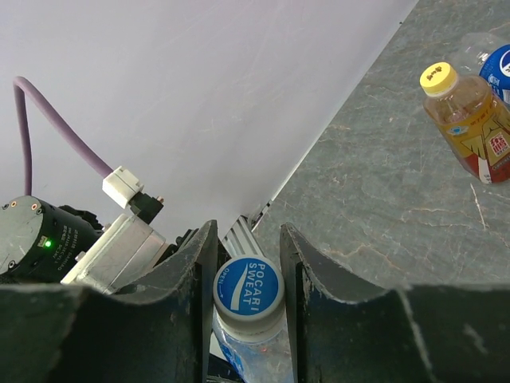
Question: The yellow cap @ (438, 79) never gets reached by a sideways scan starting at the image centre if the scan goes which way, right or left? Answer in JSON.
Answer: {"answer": "left"}

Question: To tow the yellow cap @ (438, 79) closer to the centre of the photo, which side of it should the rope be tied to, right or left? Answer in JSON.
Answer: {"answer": "left"}

